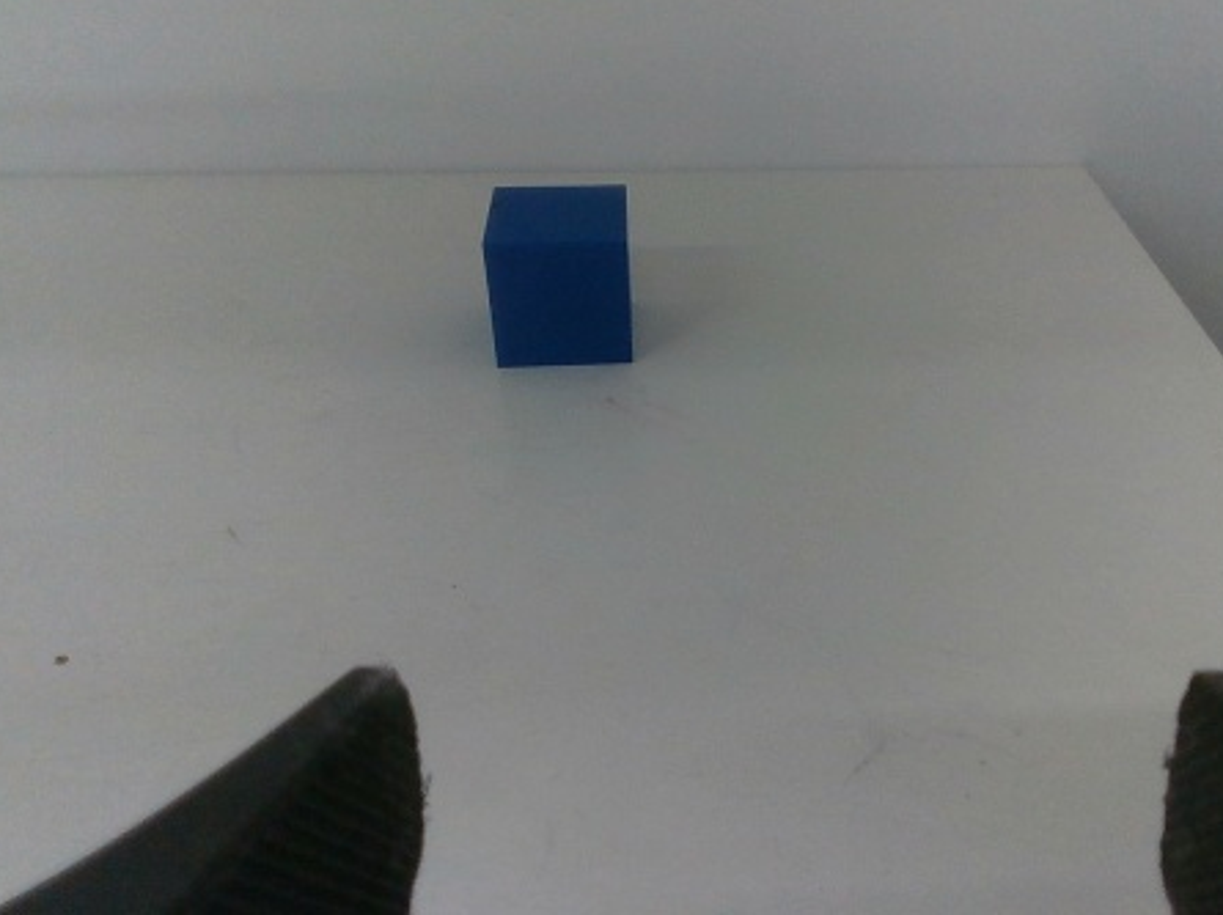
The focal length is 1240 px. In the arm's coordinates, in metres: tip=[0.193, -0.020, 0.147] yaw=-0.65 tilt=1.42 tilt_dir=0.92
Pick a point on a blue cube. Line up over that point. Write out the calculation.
Blue cube: pixel (559, 226)
Going straight down, the gripper lands: below the image
Error right in the image ≈ -0.071 m
Error up in the image ≈ 0.342 m
Image right, in the arm's axes = (cos(yaw), sin(yaw)) = (cos(-0.65), sin(-0.65)) = (0.796, -0.605)
Image up, in the arm's axes = (-sin(yaw), cos(yaw)) = (0.605, 0.796)
Move = error right · image right + error up · image up = -0.071 · (0.796, -0.605) + 0.342 · (0.605, 0.796) = (0.150, 0.315) m
Goal = tip + move = (0.193, -0.020) + (0.150, 0.315) = (0.343, 0.295) m
Distance to move = √(0.150² + 0.315²) = 0.349 m
Lined up before moving (within 0.02 m)? 0.349 ≥ 0.02, so no
